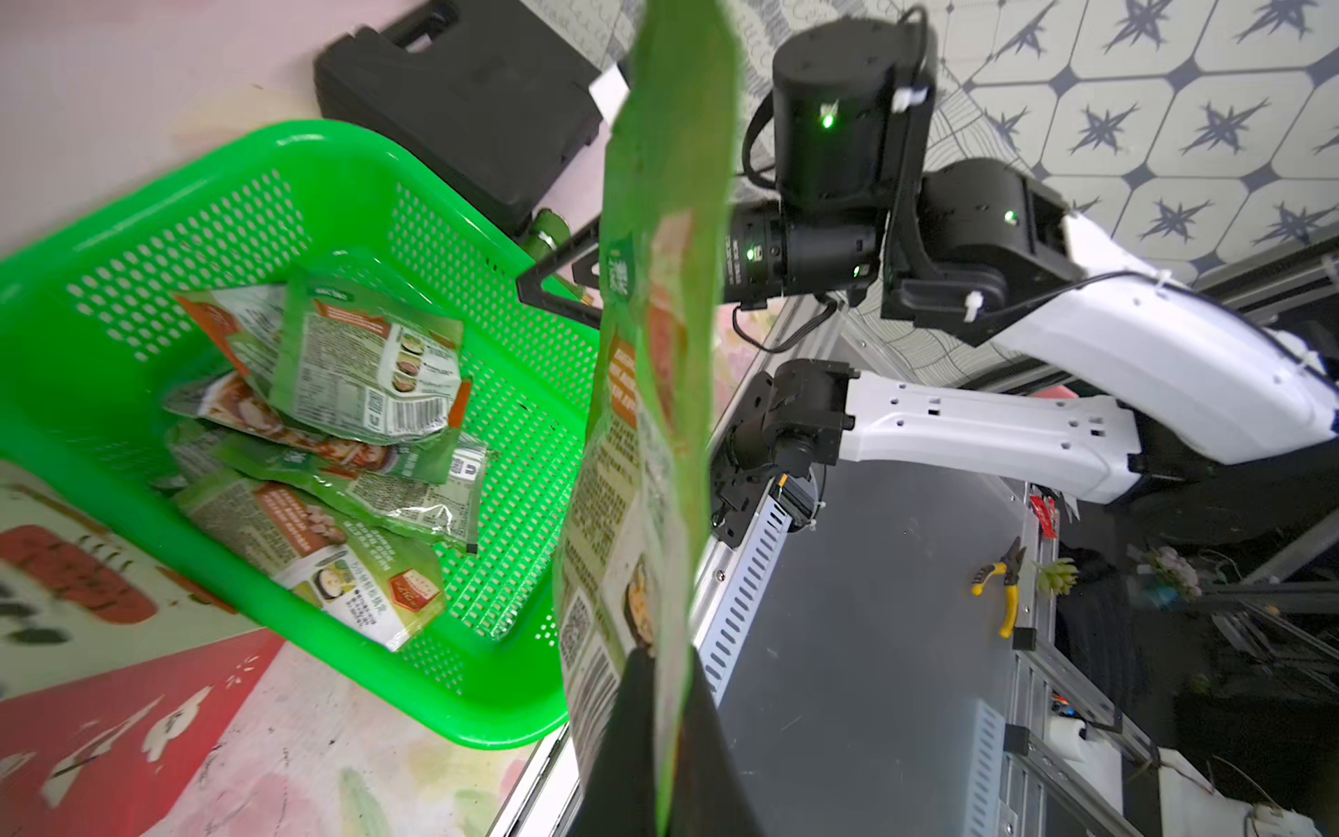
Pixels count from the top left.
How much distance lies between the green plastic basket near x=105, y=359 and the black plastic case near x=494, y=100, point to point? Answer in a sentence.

That's roughly 345 millimeters.

